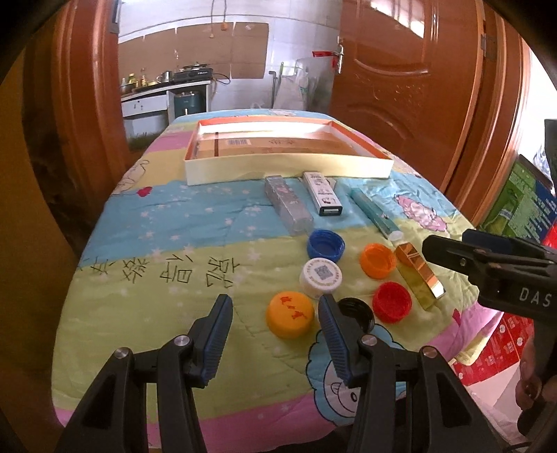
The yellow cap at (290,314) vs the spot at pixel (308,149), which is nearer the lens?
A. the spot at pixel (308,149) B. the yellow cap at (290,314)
B
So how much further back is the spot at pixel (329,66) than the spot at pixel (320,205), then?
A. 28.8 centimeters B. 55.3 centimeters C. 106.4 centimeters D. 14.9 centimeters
C
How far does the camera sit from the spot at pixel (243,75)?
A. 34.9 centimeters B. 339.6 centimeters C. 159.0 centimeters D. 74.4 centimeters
C
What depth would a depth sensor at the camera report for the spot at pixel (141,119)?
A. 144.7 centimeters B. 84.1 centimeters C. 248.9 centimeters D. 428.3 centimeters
A
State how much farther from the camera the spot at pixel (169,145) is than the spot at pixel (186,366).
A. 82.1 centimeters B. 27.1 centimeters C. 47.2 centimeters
B
